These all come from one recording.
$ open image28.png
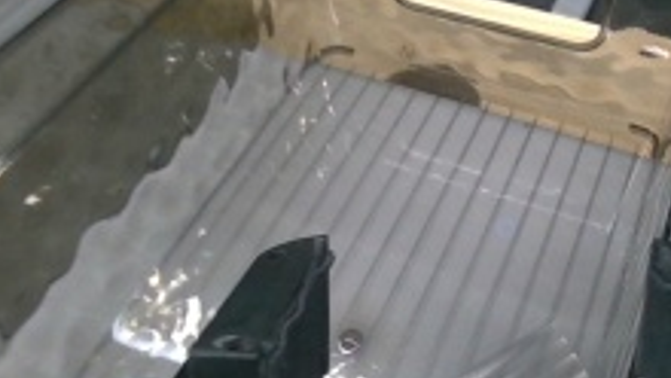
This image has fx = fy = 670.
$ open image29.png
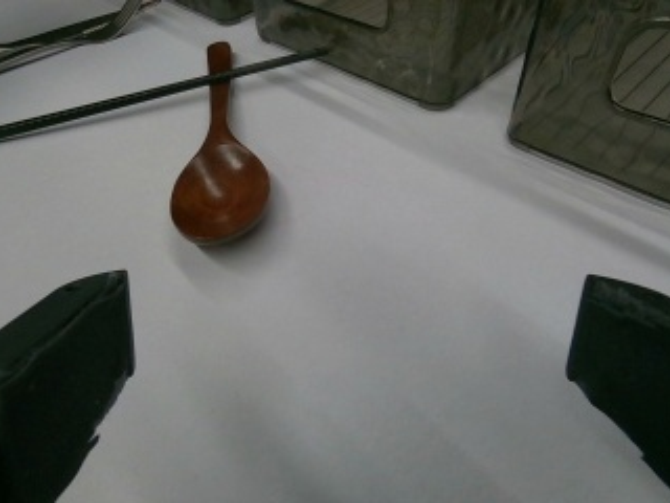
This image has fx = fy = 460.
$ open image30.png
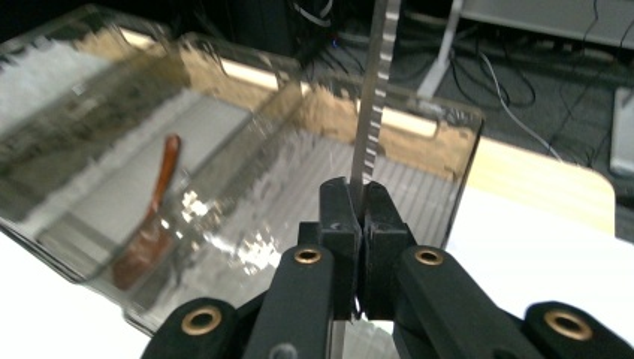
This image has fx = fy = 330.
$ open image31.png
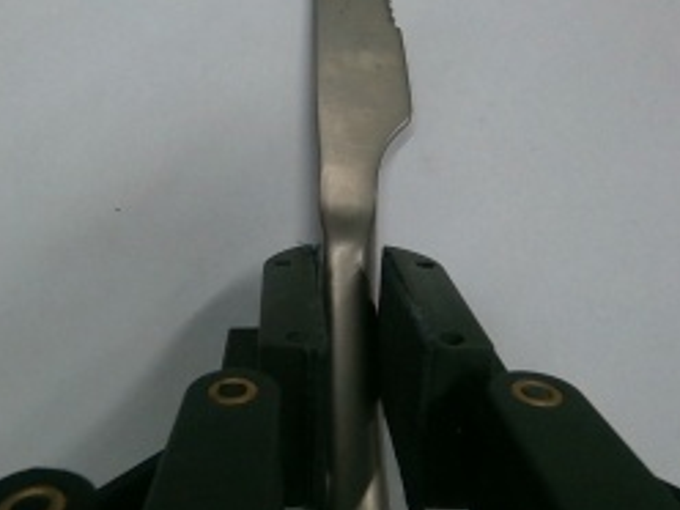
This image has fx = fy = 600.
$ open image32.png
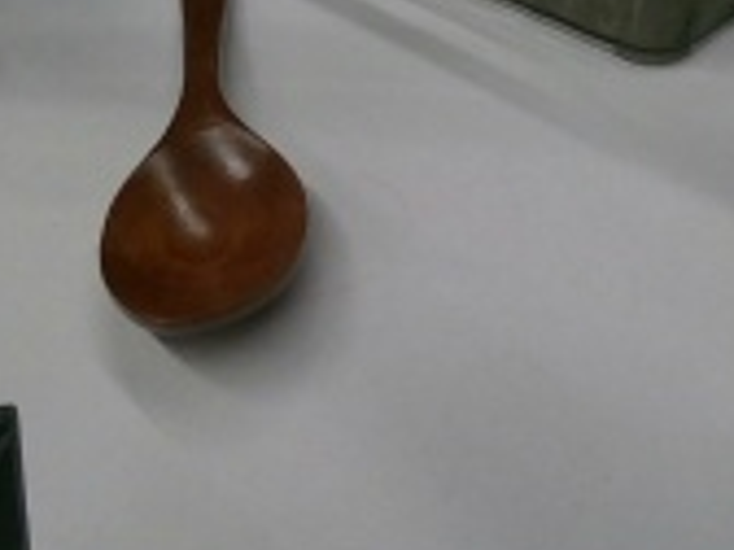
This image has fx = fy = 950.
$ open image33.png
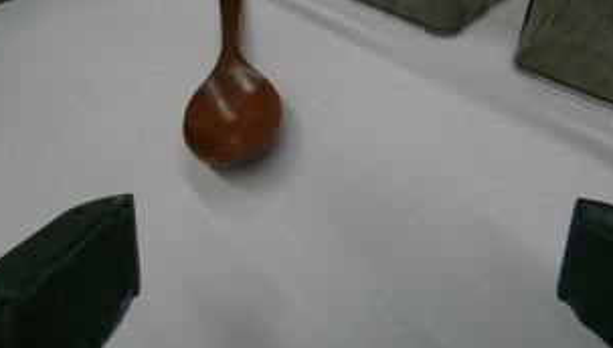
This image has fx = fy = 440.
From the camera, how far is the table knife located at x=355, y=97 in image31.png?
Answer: 11.7 cm
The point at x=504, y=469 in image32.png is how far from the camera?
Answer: 15.4 cm
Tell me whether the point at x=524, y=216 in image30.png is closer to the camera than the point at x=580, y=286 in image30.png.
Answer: nope
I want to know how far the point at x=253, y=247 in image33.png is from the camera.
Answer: 15.3 cm
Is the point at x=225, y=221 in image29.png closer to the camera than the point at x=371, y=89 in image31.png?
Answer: nope
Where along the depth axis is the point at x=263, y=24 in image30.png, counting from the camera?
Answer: 135.8 cm
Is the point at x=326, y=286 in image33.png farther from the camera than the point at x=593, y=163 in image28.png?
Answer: nope
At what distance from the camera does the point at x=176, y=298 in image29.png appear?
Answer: 16.4 cm
